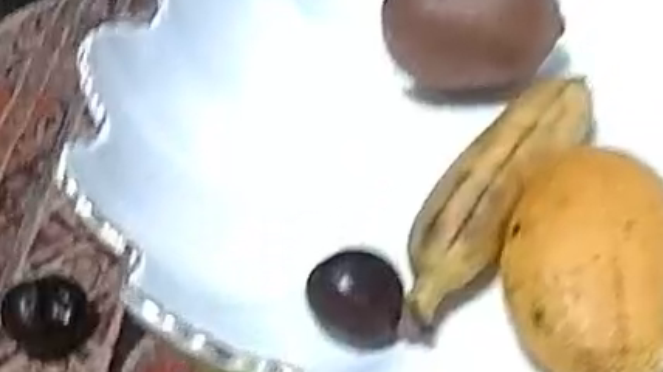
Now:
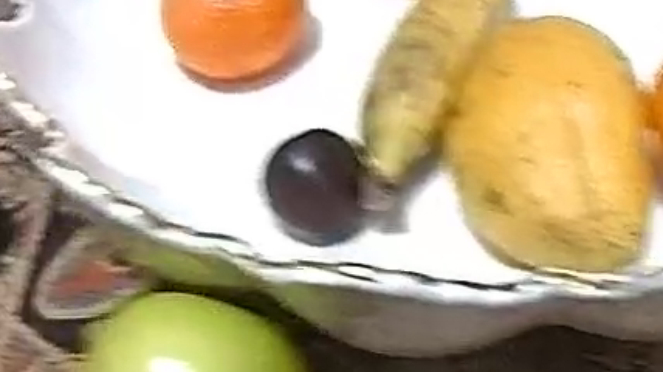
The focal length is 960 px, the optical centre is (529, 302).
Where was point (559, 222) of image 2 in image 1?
[592, 353]
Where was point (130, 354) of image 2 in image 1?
out of view
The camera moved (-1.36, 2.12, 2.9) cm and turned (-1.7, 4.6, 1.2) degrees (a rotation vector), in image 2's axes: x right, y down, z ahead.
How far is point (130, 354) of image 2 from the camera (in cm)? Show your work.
In image 1: out of view, so can't triangulate
Depth ≈ 17.5 cm
